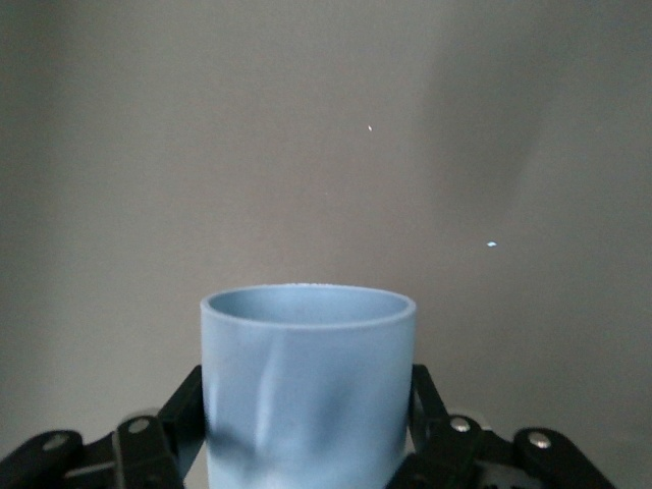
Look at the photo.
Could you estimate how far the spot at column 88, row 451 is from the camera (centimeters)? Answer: Close to 10.7 cm.
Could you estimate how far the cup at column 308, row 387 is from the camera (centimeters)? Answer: Close to 13.4 cm.
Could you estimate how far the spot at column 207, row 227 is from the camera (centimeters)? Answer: Close to 40.6 cm.
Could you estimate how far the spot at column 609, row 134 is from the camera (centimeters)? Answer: Close to 34.1 cm.
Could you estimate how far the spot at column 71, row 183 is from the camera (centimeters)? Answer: Close to 40.8 cm.
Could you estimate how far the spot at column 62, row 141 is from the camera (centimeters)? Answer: Close to 39.6 cm.
